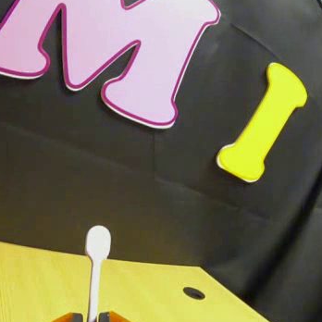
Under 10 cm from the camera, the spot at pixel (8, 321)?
Nope

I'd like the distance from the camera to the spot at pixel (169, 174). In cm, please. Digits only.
56.4

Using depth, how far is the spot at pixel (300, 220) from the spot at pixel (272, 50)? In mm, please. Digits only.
563

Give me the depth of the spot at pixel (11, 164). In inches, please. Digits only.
16.1

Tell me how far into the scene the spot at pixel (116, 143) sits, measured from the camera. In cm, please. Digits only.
48.8

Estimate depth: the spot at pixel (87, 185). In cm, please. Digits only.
48.8

